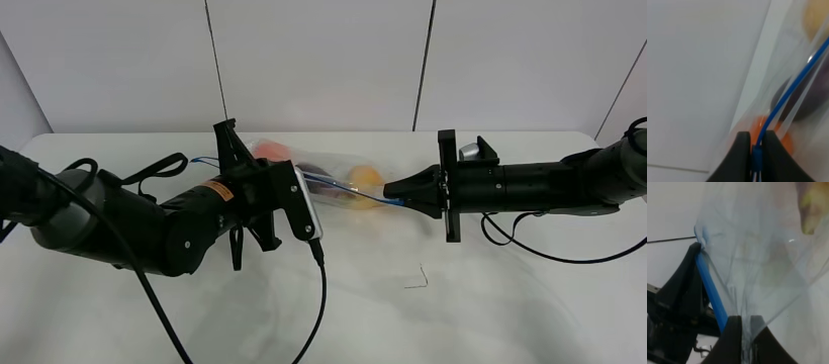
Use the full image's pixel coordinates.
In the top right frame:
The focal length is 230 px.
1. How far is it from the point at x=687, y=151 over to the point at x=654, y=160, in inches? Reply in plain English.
The 3D distance between the point at x=687, y=151 and the point at x=654, y=160 comes to 2.4 inches.
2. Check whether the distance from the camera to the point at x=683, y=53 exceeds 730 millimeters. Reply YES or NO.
NO
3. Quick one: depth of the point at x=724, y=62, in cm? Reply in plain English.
The depth of the point at x=724, y=62 is 45.1 centimeters.
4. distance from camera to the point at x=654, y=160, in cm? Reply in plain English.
The range from the camera to the point at x=654, y=160 is 43.1 centimeters.
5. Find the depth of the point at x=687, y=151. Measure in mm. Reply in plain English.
The camera is separated from the point at x=687, y=151 by 432 millimeters.
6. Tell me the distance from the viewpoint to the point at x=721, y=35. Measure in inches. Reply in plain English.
The distance from the camera to the point at x=721, y=35 is 17.9 inches.
